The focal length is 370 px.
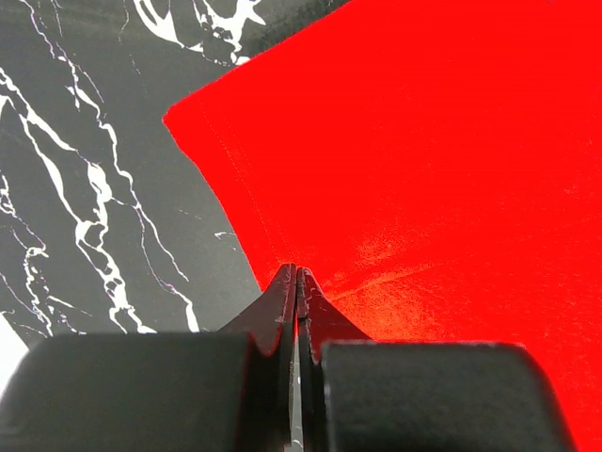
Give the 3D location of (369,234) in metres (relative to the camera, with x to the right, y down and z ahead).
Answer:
(0.030, 0.002, 0.168)

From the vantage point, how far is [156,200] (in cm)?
18.9

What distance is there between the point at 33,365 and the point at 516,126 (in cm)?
15.8

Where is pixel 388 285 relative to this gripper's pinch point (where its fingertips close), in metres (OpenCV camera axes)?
(0.043, 0.008, 0.026)

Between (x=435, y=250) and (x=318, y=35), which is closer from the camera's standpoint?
(x=318, y=35)

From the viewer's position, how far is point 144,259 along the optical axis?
0.206 meters

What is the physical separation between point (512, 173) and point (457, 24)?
0.198 ft

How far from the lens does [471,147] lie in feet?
0.474

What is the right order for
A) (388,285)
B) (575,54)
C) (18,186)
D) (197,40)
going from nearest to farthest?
(575,54) → (197,40) → (388,285) → (18,186)

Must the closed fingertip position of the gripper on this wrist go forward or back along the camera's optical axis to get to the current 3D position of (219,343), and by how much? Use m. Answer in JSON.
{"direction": "back", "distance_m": 0.116}

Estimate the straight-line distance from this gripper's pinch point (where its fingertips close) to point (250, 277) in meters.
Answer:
0.051

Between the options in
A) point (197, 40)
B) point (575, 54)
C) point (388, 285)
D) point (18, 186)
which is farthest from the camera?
point (18, 186)

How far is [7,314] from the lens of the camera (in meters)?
0.254

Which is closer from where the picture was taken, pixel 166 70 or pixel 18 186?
pixel 166 70

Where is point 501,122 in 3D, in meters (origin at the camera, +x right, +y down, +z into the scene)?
(0.076, -0.041, 0.139)

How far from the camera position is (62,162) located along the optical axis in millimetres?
193

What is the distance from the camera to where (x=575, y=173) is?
139 mm

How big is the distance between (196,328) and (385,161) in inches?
5.70

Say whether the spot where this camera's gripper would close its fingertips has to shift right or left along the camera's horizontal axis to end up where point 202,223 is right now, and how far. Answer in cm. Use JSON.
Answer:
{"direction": "left", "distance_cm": 4.9}

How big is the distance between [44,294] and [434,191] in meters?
0.246

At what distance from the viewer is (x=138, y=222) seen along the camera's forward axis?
0.197 meters

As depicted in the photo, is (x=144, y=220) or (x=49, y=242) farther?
(x=49, y=242)

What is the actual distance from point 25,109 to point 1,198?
2.44 inches

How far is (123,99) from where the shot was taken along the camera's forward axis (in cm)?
17.1

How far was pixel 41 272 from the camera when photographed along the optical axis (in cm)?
22.9

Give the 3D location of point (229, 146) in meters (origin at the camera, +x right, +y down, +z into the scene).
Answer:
(-0.033, -0.038, 0.166)
